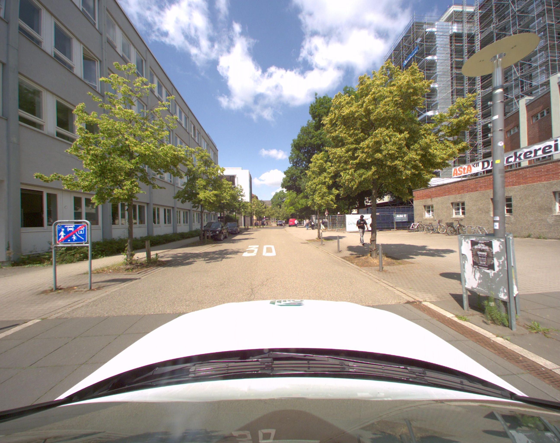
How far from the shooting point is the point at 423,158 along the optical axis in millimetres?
6479

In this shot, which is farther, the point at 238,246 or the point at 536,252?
the point at 238,246

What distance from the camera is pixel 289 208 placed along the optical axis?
57082 mm

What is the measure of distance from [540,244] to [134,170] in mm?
16689

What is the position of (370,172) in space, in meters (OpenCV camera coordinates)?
(2.69, -1.45, 6.48)

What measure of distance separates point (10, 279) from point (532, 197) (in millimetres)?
22508

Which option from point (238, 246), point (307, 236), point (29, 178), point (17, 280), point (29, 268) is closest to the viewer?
point (17, 280)

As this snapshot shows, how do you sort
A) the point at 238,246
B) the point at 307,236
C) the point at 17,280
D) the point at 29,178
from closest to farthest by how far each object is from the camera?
the point at 17,280, the point at 29,178, the point at 238,246, the point at 307,236

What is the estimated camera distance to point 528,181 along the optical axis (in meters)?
11.9

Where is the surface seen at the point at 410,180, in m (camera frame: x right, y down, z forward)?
(4.26, -1.32, 7.06)

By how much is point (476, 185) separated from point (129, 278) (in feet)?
66.9

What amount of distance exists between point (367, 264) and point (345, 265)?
30.3 inches

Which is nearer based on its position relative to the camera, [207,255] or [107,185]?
[107,185]

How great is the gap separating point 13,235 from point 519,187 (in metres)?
24.4

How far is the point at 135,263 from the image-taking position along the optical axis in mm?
7286

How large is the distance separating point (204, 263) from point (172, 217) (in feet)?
53.6

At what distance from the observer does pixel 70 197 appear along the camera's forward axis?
1041 cm

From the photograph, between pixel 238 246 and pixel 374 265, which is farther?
pixel 238 246

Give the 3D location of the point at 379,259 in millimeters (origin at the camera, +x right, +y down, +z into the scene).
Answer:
(3408, 1386, 7478)

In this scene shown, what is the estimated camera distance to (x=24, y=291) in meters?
4.73

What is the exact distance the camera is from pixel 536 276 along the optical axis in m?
5.01

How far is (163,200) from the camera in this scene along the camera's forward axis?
19.5 metres

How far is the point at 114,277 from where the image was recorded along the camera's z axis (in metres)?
5.94
